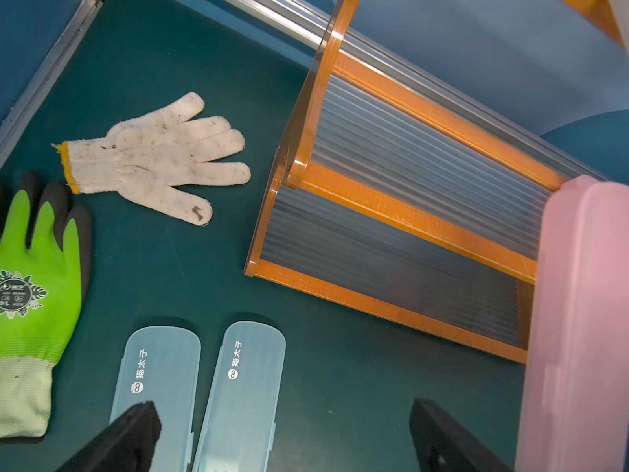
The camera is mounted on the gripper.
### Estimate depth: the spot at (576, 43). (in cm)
The spot at (576, 43) appears at a camera distance of 41.2 cm.

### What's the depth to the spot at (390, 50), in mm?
The range from the camera to the spot at (390, 50) is 419 mm.

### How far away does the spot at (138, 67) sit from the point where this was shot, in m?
The distance between the lens and the spot at (138, 67) is 0.348 m.

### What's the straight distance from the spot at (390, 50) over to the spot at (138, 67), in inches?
The distance separating the spot at (390, 50) and the spot at (138, 67) is roughly 14.0 in.

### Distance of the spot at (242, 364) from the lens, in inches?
In camera coordinates, the spot at (242, 364) has a depth of 10.8 in.

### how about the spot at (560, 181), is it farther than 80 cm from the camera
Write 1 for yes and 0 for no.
0

